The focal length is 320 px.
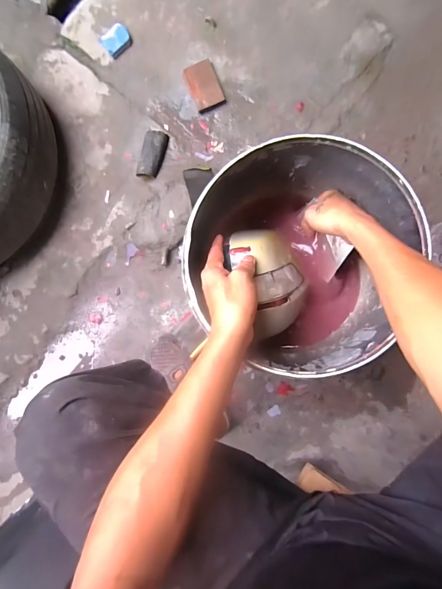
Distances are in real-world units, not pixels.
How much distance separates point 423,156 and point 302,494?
30.65 inches

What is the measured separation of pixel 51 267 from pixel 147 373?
0.426 m

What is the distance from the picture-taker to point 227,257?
439mm

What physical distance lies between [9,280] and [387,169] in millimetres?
851

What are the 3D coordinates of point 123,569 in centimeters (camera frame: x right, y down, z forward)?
(-7.9, 22.3, 25.5)

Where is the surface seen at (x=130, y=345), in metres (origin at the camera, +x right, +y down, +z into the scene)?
(-0.226, 0.127, 0.780)

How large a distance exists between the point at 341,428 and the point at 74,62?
1.133 m

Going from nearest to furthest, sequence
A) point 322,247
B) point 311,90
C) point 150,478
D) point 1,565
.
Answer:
point 150,478
point 322,247
point 1,565
point 311,90

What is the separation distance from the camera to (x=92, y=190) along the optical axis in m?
0.789

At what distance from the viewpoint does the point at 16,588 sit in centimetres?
58.4

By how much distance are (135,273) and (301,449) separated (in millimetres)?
575

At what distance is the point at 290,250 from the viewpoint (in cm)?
53.3

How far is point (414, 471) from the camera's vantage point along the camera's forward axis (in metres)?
0.457

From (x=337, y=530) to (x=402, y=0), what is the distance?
3.879ft

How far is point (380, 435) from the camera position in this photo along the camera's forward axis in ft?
2.370

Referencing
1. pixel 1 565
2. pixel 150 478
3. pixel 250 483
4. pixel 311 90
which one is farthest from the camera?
pixel 311 90

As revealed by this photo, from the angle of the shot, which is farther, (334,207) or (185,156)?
(185,156)

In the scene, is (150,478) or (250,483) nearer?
(150,478)

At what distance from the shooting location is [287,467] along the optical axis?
74.4 centimetres

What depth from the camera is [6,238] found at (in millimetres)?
698

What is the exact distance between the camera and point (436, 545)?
1.215 ft

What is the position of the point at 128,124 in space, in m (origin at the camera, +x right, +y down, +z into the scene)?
(-0.235, -0.429, 0.792)
